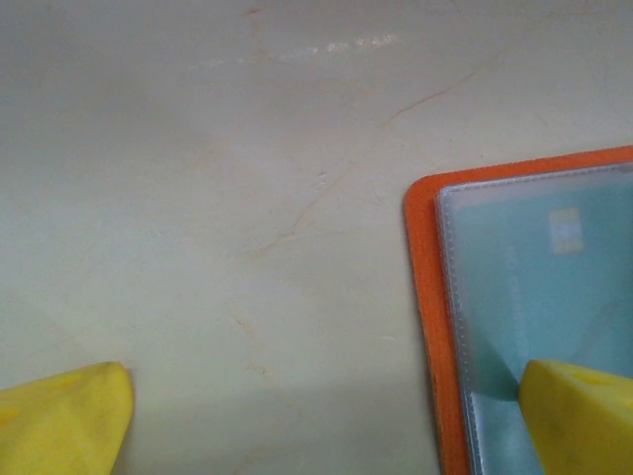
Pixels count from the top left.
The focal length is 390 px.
Operator: Can you tell how far point <244, 212> is from the camera? Measure in m. Leave out the unit.
Robot: 0.097
Operator: i need the depth for point <614, 157>
Measure in m. Leave out the unit.
Robot: 0.101
Operator: What's the camera's distance to point <482, 405>? Measure in m. Leave out the unit.
Robot: 0.097
Operator: What distance is point <103, 372> from the camera at? Measure in m. Leave out the unit.
Robot: 0.084
Operator: Say how far point <103, 372> is from point <77, 60>. Measure in m. Leave out the unit.
Robot: 0.075
